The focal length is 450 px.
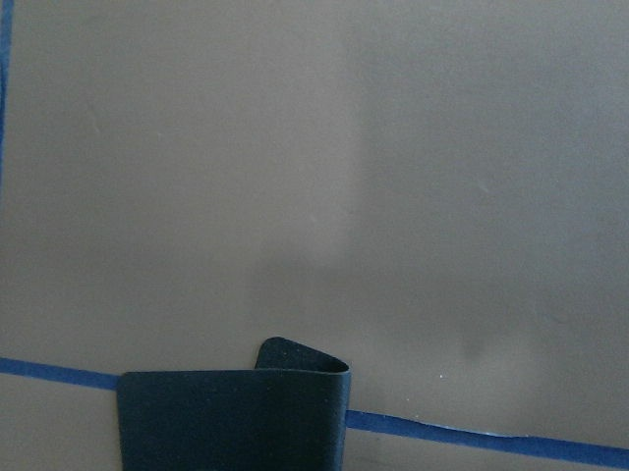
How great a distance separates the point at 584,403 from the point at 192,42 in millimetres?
293

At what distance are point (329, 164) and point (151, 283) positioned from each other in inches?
5.17

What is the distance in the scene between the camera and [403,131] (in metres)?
0.246

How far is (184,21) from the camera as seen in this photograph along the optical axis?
0.902ft

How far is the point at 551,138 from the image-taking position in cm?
22.9

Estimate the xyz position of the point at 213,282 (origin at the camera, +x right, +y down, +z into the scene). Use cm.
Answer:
(-6.1, 2.9, 27.1)

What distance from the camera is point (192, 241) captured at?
0.274m

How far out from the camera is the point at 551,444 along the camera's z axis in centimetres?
22.9

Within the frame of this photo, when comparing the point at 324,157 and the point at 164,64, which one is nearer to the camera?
the point at 324,157

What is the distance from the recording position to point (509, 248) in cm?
23.4

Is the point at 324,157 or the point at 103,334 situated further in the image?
the point at 103,334

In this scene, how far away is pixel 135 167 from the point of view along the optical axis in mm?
282

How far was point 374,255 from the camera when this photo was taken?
0.249m

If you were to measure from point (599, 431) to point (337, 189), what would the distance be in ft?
0.590

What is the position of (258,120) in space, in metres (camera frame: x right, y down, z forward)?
(-0.033, -0.066, 0.264)

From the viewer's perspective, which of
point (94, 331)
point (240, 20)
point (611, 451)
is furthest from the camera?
point (94, 331)

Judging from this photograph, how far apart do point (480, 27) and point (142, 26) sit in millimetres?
199

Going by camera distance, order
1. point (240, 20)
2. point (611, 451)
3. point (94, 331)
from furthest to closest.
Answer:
point (94, 331) > point (240, 20) > point (611, 451)

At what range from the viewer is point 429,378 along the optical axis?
0.242 m

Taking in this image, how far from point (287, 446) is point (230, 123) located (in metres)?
0.187

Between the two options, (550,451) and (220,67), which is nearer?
(550,451)

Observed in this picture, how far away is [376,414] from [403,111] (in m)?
0.166

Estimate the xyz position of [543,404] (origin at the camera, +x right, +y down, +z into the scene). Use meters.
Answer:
(0.116, 0.087, 0.230)
